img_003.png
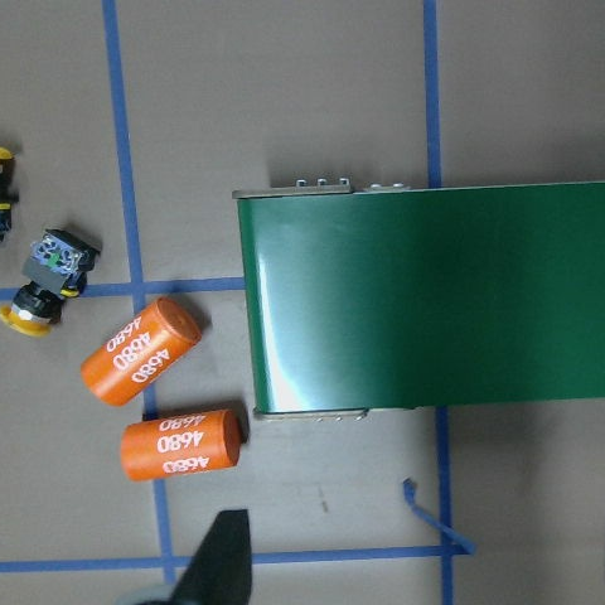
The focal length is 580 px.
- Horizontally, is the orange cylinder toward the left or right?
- left
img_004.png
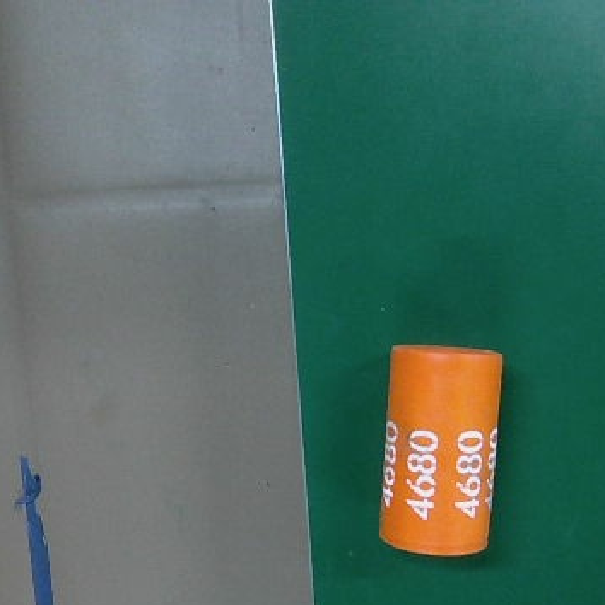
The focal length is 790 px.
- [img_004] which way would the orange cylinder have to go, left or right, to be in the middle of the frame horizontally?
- left
